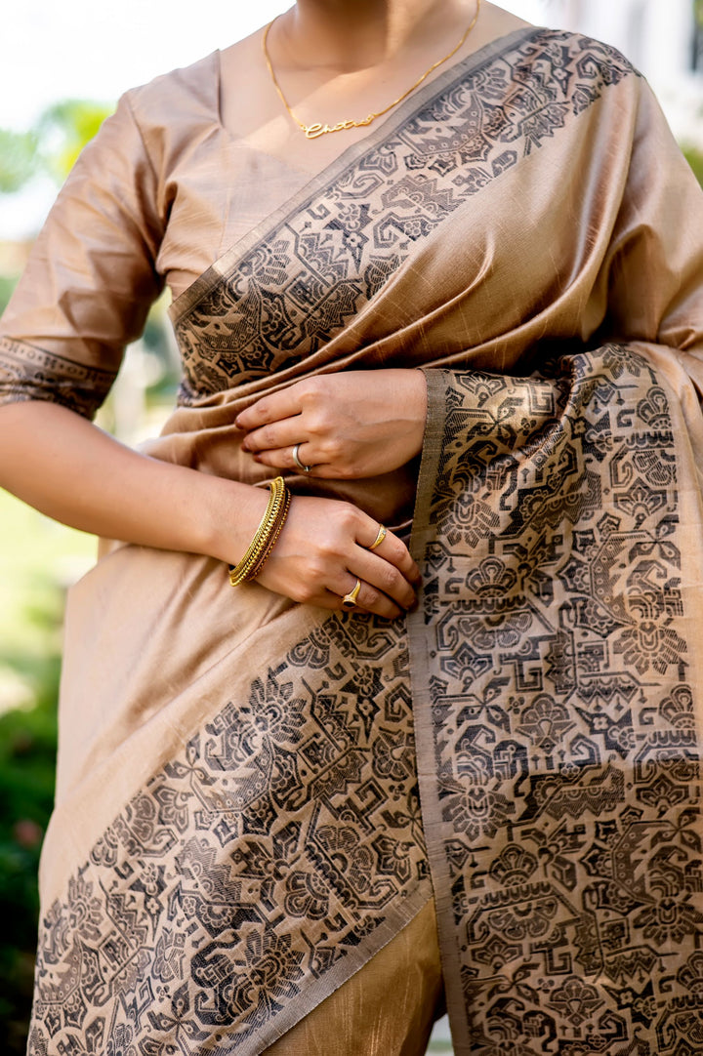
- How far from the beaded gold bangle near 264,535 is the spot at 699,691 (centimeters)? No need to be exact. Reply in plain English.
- Measured point to point, the spot at 699,691 and the beaded gold bangle near 264,535 are 25 cm apart.
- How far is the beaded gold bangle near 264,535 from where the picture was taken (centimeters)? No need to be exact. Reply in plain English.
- From where the picture was taken, the beaded gold bangle near 264,535 is about 87 cm away.
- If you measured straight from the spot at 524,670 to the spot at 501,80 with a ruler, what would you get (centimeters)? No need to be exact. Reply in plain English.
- The estimated distance from the spot at 501,80 to the spot at 524,670 is 34 cm.
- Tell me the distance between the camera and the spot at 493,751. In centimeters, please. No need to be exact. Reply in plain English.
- The depth of the spot at 493,751 is 86 cm.
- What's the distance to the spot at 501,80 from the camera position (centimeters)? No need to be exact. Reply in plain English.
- The spot at 501,80 lies at roughly 91 cm from the camera.
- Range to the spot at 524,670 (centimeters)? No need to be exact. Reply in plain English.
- The spot at 524,670 lies at roughly 86 cm from the camera.
